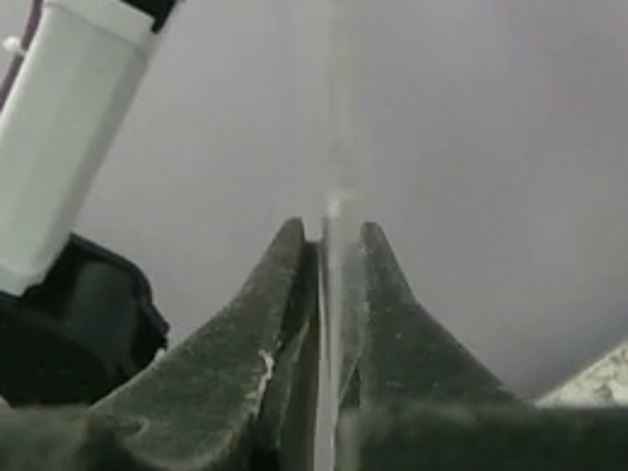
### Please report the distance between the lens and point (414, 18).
I'd say 77.5cm.

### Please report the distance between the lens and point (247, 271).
I'd say 89.1cm.

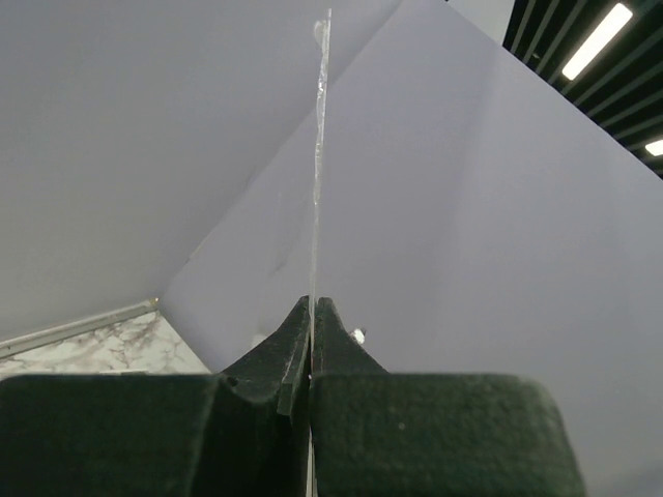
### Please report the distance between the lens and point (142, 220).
I'd say 73.8cm.

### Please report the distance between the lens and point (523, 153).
I'd say 75.4cm.

